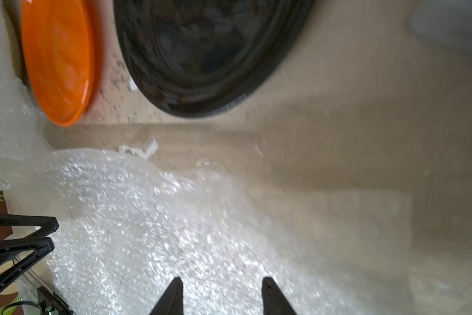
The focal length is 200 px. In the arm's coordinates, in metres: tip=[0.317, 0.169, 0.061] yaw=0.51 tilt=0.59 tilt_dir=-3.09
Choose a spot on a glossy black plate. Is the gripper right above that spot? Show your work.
Glossy black plate: at (203, 50)
Where the gripper would land: (262, 236)
Gap right in the image: about -0.044 m
Gap up in the image: about 0.118 m
Image right, in the arm's axes = (cos(yaw), sin(yaw)) = (cos(0.51), sin(0.51)) = (0.873, 0.488)
Image up, in the arm's axes = (-sin(yaw), cos(yaw)) = (-0.488, 0.873)
Move = gap right * image right + gap up * image up = -0.044 * (0.873, 0.488) + 0.118 * (-0.488, 0.873) = (-0.096, 0.082) m
Goal = tip + move = (0.317, 0.169) + (-0.096, 0.082) = (0.221, 0.251) m
Distance to move = sqrt((-0.096)^2 + 0.082^2) = 0.126 m
Lined up (within 0.02 m)? 0.126 >= 0.02, so no
